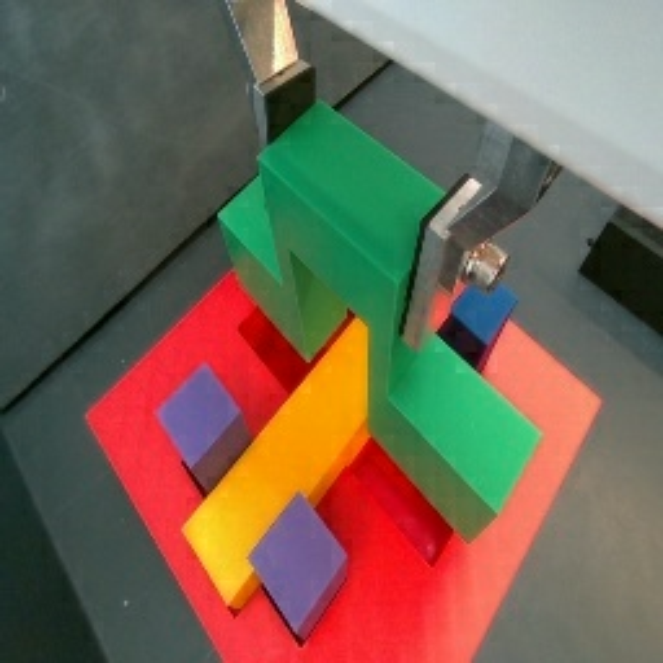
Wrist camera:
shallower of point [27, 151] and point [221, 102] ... point [27, 151]
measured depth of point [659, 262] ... 30.0 cm
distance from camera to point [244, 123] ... 39.2 cm
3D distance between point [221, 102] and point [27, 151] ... 16.0 cm
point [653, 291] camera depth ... 31.3 cm
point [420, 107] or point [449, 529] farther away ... point [420, 107]
